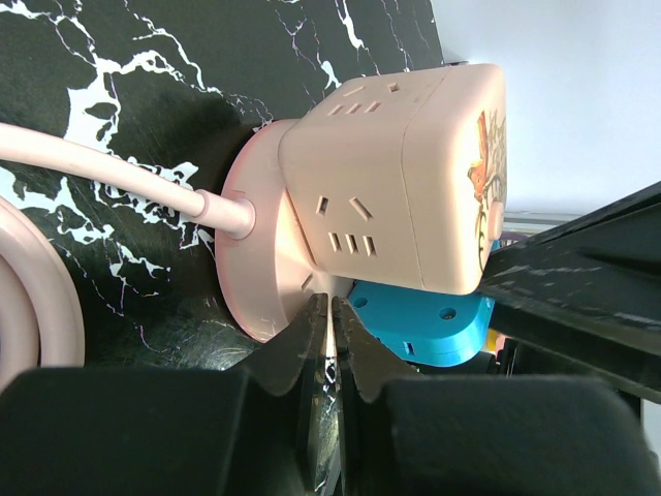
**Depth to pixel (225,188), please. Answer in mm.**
136

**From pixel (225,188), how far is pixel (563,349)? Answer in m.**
0.142

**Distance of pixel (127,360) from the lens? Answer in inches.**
4.8

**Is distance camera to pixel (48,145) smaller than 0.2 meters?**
yep

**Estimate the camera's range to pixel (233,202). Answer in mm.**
128

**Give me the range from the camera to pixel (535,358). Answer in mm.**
269

